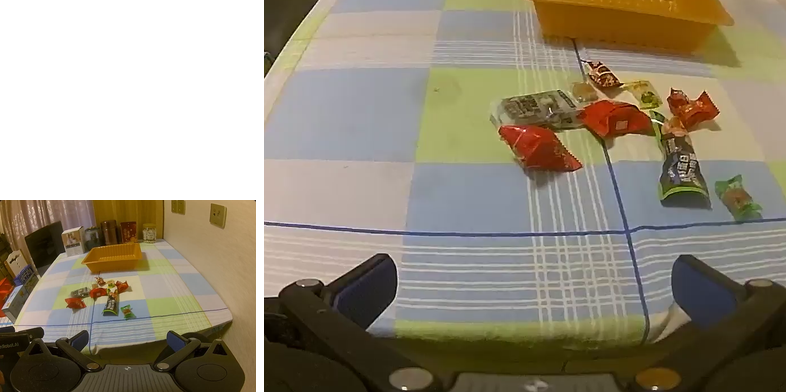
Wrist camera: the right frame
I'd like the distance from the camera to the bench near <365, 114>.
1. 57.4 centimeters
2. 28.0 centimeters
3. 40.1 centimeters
3
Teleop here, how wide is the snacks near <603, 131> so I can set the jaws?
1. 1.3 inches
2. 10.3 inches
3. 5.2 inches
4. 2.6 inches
1
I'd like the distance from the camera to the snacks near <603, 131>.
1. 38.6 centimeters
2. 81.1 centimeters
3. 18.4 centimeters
1
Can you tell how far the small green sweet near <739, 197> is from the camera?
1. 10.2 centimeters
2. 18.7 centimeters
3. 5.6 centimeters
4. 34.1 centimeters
4
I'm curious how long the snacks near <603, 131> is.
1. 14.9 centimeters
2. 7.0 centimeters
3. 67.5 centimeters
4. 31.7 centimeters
2
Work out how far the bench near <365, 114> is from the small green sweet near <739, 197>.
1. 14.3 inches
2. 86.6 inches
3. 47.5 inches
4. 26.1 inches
1
